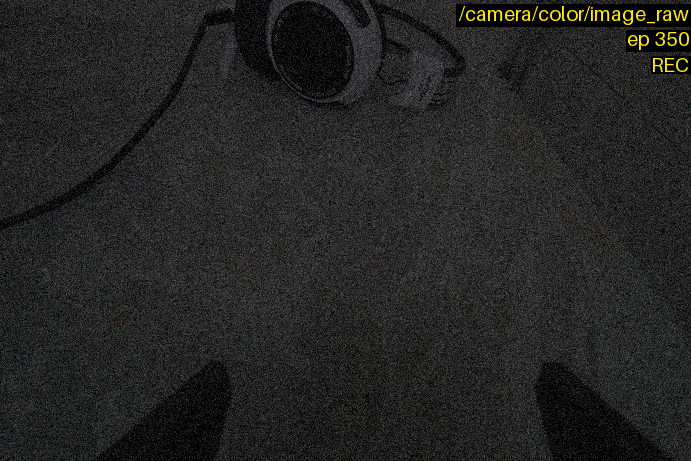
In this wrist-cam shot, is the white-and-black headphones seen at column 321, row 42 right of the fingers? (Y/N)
N
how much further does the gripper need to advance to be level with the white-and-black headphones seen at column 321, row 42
20.8 centimeters
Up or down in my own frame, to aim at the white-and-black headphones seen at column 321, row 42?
up
